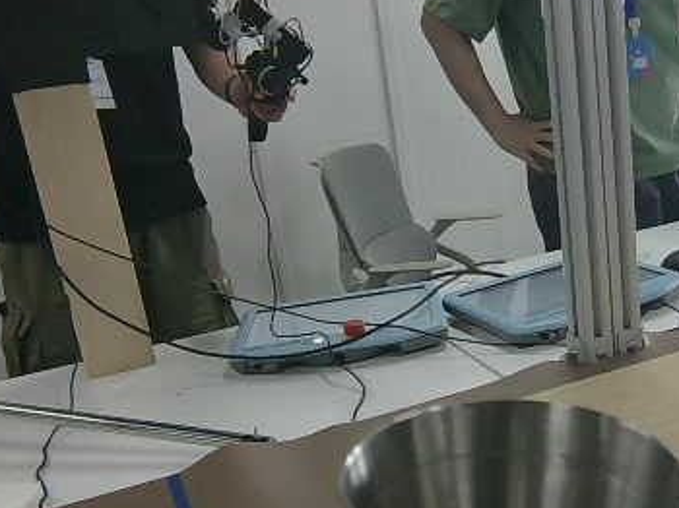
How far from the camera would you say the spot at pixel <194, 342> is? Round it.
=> about 1.4 m
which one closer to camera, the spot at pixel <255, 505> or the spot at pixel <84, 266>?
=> the spot at pixel <255, 505>
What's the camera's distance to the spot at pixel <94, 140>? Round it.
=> about 1.2 m
